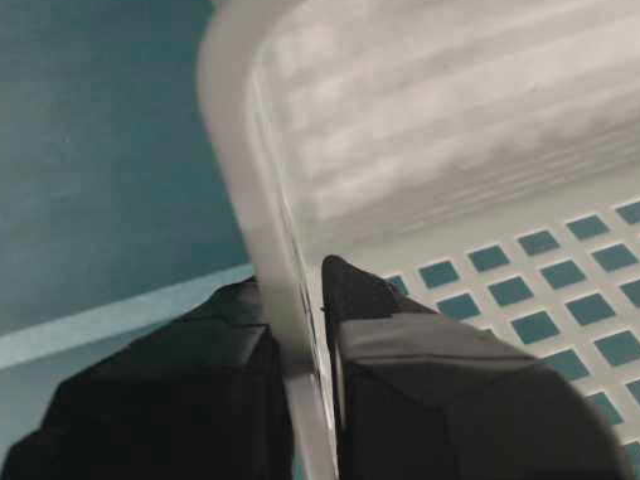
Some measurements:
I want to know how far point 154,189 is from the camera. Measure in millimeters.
about 258mm
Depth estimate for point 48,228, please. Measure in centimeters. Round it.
about 26cm
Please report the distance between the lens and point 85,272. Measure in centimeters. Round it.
about 27cm
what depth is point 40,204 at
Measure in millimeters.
about 254mm
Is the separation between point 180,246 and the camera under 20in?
yes
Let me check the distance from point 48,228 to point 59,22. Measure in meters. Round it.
about 0.07m
